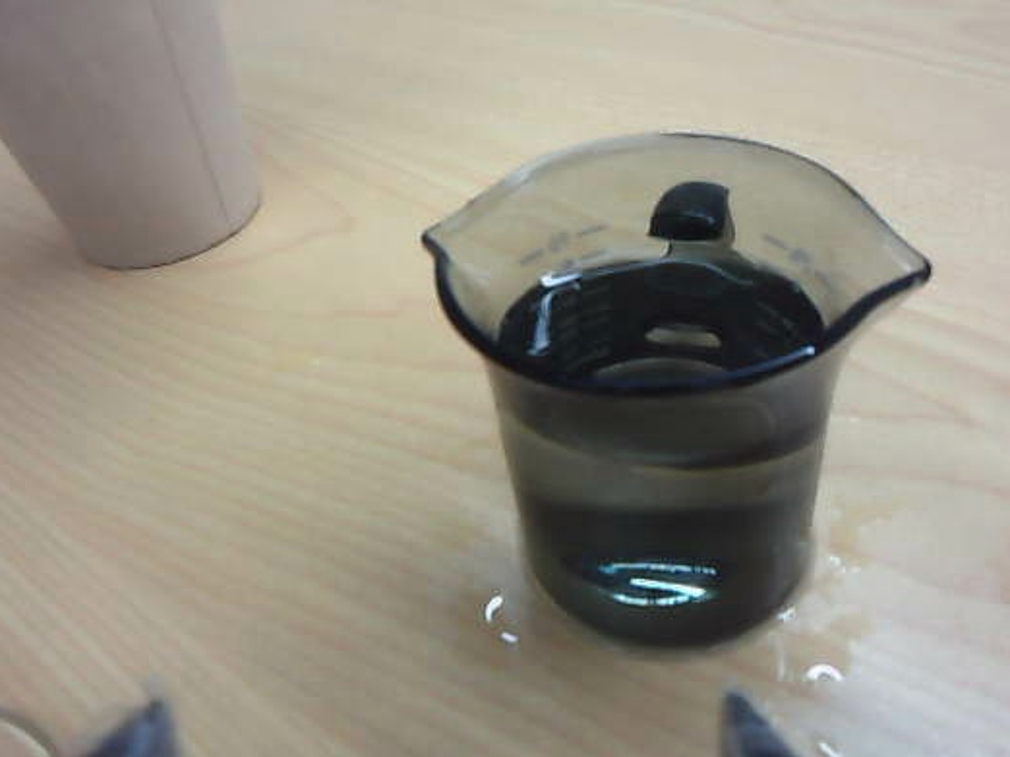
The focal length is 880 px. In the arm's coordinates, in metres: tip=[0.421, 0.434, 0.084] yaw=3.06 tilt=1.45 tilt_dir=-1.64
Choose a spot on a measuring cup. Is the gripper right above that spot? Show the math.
Measuring cup: pixel (660, 293)
Spot straight below the gripper: below the image
Offset right in the image ≈ 0.030 m
Offset up in the image ≈ 0.069 m
Image right, in the arm's axes = (cos(yaw), sin(yaw)) = (cos(3.06), sin(3.06)) = (-0.997, 0.082)
Image up, in the arm's axes = (-sin(yaw), cos(yaw)) = (-0.082, -0.997)
Move = offset right × image right + offset up × image up = 0.030 × (-0.997, 0.082) + 0.069 × (-0.082, -0.997) = (-0.036, -0.066) m
New position = tip + move = (0.421, 0.434) + (-0.036, -0.066) = (0.385, 0.368) m
Length of the move = √((-0.036)² + (-0.066)²) = 0.075 m
Lined up (within 0.02 m)? 0.075 ≥ 0.02, so no
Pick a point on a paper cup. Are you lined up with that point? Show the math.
Paper cup: pixel (70, 14)
Spot straight below the gripper: below the image
Offset right in the image ≈ -0.089 m
Offset up in the image ≈ 0.142 m
Image right, in the arm's axes = (cos(yaw), sin(yaw)) = (cos(3.06), sin(3.06)) = (-0.997, 0.082)
Image up, in the arm's axes = (-sin(yaw), cos(yaw)) = (-0.082, -0.997)
Move = offset right × image right + offset up × image up = -0.089 × (-0.997, 0.082) + 0.142 × (-0.082, -0.997) = (0.077, -0.149) m
New position = tip + move = (0.421, 0.434) + (0.077, -0.149) = (0.498, 0.285) m
Length of the move = √(0.077² + (-0.149)²) = 0.168 m
Lined up (within 0.02 m)? 0.168 ≥ 0.02, so no
